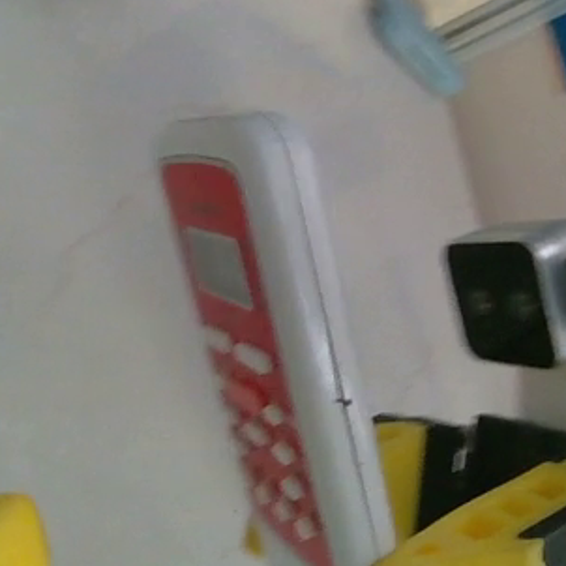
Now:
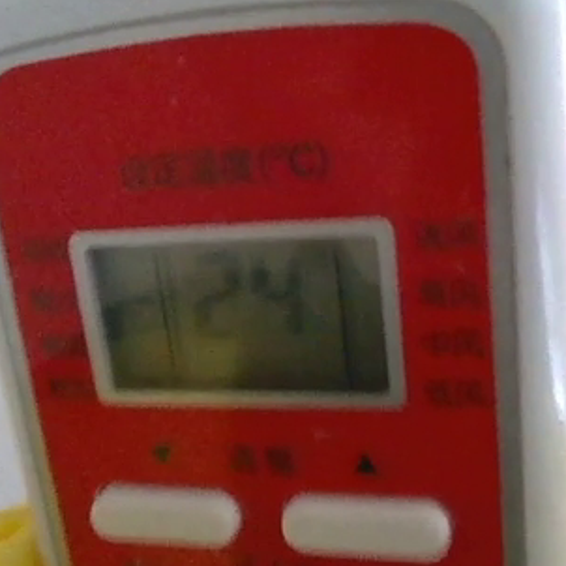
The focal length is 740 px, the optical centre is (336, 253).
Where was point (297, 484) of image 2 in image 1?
moved
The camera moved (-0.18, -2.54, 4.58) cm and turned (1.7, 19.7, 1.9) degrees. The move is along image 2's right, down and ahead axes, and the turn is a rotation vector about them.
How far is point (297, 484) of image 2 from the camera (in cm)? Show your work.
Match in image 1: it moved, so can't triangulate
Depth by eye ≈ 6.5 cm
